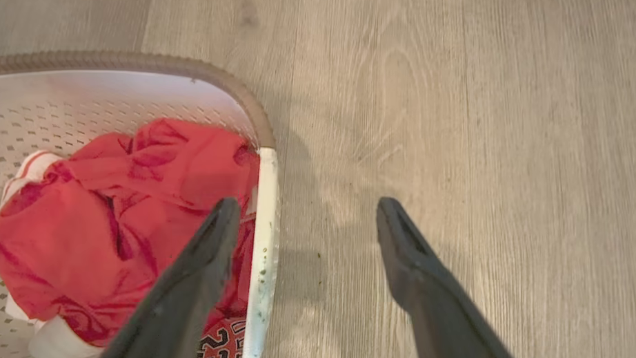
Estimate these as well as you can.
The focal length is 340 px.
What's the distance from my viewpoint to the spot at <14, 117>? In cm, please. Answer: ~26.2 cm
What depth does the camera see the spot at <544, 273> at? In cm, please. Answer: ~32.5 cm
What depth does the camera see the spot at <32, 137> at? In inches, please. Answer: ~11.3 in
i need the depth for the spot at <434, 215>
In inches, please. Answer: ~13.3 in
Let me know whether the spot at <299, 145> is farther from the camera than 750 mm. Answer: no
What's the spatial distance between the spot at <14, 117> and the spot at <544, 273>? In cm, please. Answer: ~48.4 cm
